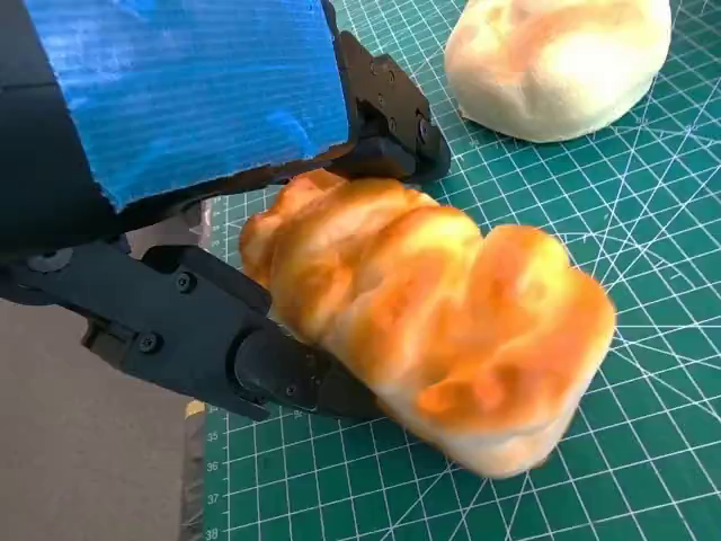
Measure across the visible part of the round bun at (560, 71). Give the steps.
Actual span ≈ 7.5 cm
Edge pixels: (445, 71), (658, 71)
Span in pixels = 658 − 445 = 213 px
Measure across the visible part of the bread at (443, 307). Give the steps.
Actual span ≈ 9.8 cm
Edge pixels: (278, 194), (579, 399)
Span in pixels = √((579 − 278)² + (399 − 194)²) = 364 px
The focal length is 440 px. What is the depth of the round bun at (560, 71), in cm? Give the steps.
Depth = focal length × actual span ÷ span in pixels = 440 × 7.5 ÷ 213 = 15.5 cm
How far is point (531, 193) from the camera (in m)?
0.16
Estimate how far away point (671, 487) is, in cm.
10.4
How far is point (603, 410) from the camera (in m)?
0.12
